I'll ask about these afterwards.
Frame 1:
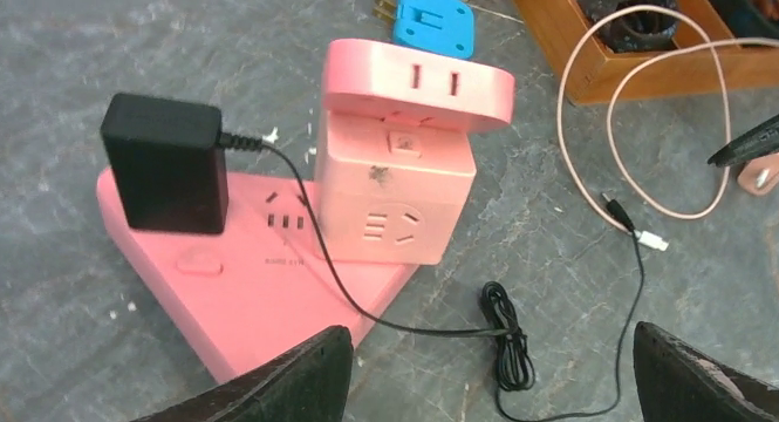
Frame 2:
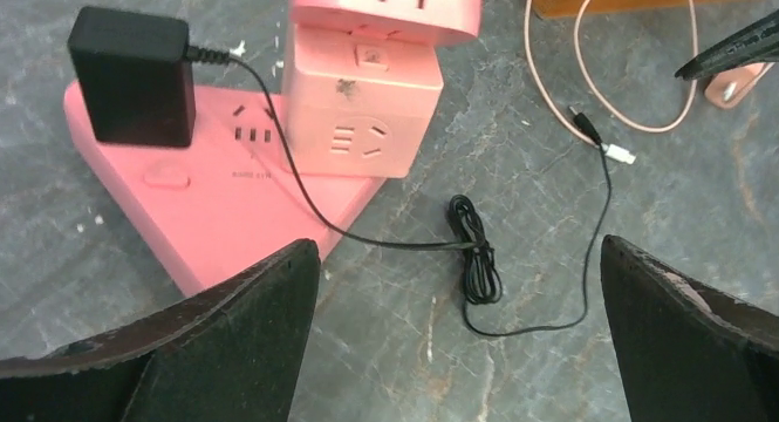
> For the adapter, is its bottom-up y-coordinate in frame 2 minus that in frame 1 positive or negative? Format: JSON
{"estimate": "positive"}
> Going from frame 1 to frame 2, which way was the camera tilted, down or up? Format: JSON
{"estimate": "down"}
